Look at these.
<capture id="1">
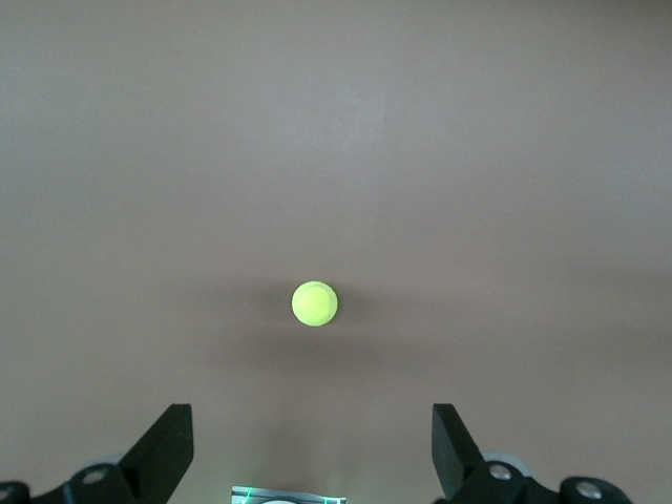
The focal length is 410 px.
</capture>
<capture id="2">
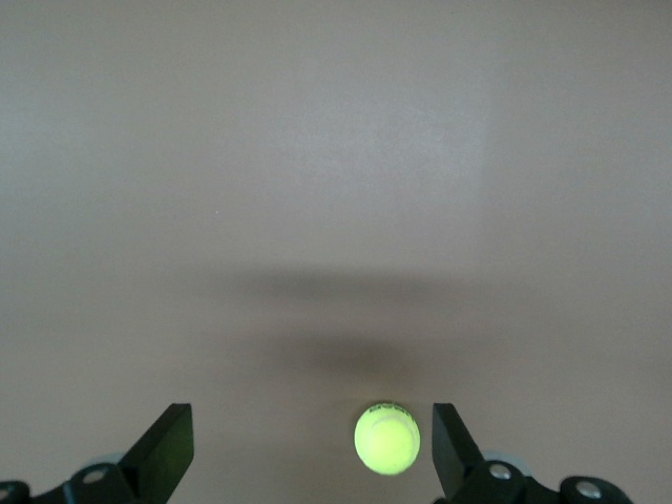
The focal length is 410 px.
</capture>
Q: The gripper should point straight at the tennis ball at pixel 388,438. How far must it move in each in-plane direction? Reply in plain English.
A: 57 millimeters right and 132 millimeters down, then it's aligned.
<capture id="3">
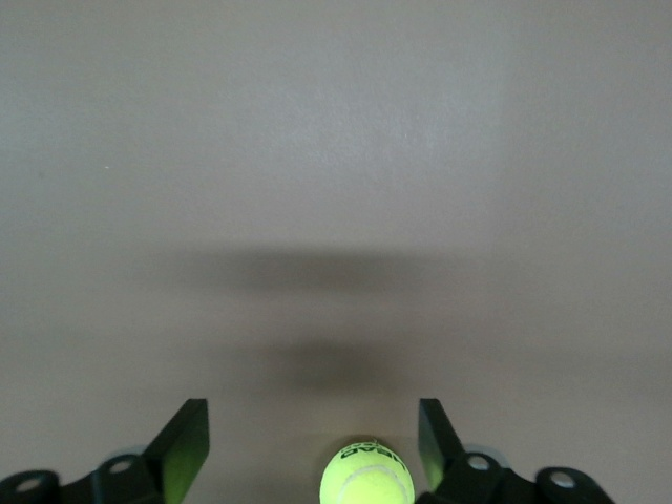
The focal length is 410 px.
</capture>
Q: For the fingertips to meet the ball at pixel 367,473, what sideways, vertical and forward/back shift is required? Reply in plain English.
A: That's 29 millimeters right, 92 millimeters down and 100 millimeters forward.
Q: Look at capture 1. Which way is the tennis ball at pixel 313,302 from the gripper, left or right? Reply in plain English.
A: Left!
